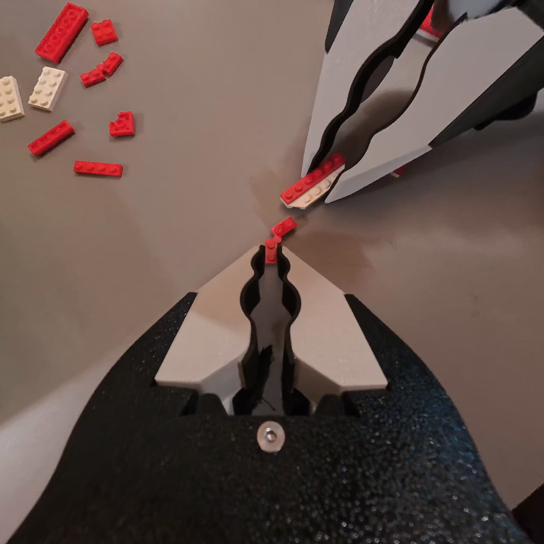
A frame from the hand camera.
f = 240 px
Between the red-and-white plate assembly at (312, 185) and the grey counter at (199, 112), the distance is 102 mm.
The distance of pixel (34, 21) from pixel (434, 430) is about 347 mm.
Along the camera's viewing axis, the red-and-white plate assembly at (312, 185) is 155 mm out.
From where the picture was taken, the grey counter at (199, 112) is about 173 mm away.
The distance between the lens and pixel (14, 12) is 184 mm.
